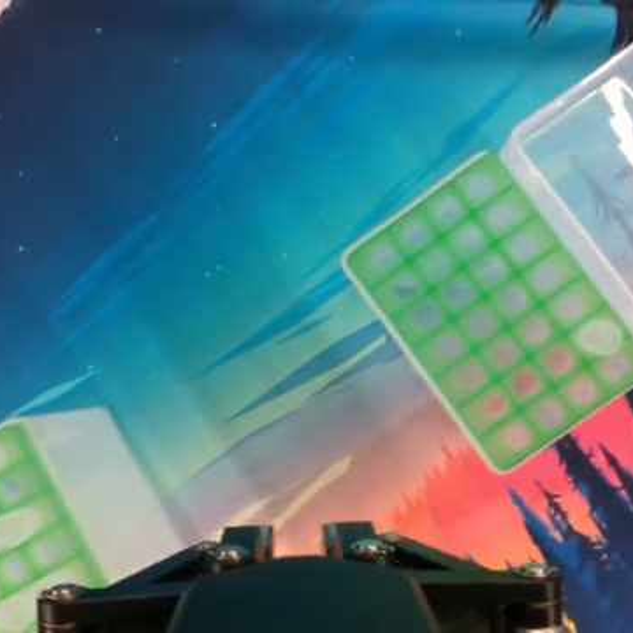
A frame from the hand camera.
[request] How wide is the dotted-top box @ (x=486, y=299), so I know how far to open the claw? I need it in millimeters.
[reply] 84 mm.
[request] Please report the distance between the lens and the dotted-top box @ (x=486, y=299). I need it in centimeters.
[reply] 35.9 cm.
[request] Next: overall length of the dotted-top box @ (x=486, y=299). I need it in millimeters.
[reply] 123 mm.
